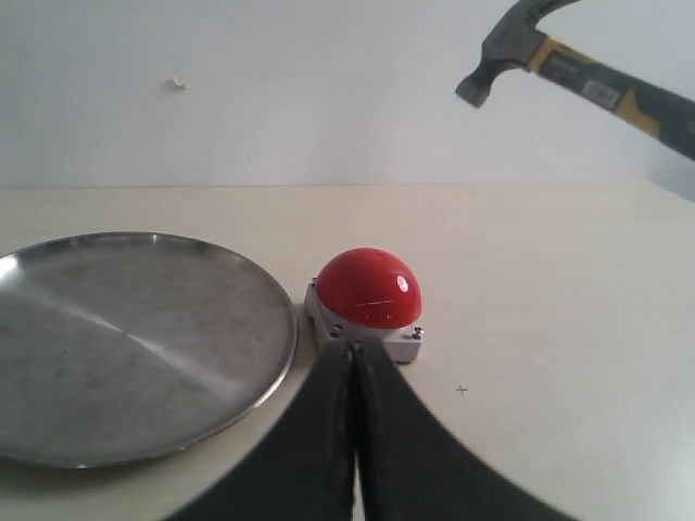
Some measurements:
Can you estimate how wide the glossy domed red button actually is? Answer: Approximately 8.8 centimeters.
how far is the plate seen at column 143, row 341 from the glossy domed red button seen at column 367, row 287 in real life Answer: Approximately 17.8 centimeters.
